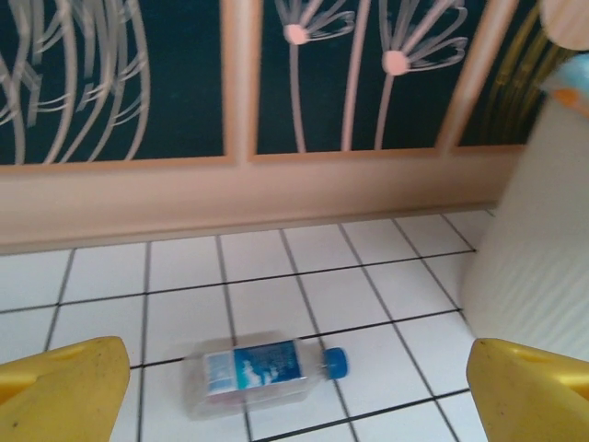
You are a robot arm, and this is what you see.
Question: Is the blue-capped bottle more distant from the camera than 800 mm? (Y/N)
Answer: N

Question: How much distance separates the camera from pixel (212, 232) (millimetres)? Roughly is fine.
Answer: approx. 561 mm

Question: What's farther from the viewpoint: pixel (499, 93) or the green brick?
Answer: I don't see any green brick in this image.

